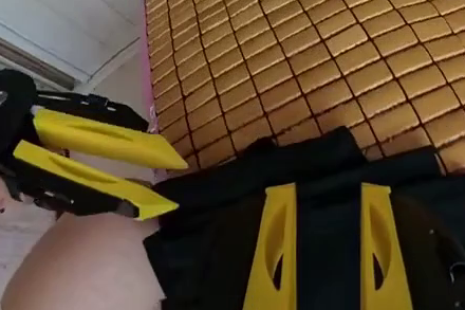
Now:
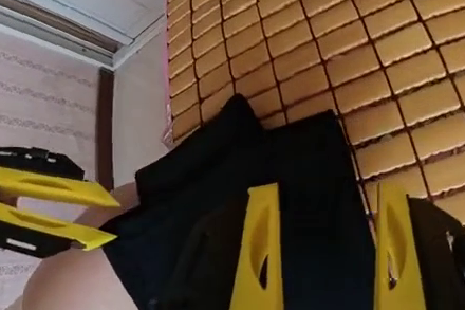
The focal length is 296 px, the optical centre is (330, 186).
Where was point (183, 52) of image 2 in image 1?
[166, 69]
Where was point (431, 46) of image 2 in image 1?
[367, 41]
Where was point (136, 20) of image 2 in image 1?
[94, 56]
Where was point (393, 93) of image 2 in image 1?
[342, 76]
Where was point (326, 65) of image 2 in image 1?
[289, 61]
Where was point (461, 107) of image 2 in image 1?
[393, 80]
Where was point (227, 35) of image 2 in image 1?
[205, 46]
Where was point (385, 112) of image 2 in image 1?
[337, 89]
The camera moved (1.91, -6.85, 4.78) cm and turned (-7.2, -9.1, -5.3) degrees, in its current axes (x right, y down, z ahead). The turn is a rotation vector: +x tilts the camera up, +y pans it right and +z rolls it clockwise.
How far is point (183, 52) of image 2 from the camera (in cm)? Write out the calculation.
Same point in image 1: (166, 69)
Lens distortion: too large to triangulate
Depth ≈ 27.9 cm
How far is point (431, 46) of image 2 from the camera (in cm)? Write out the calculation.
Same point in image 1: (367, 41)
Lens distortion: too large to triangulate
Depth ≈ 19.7 cm
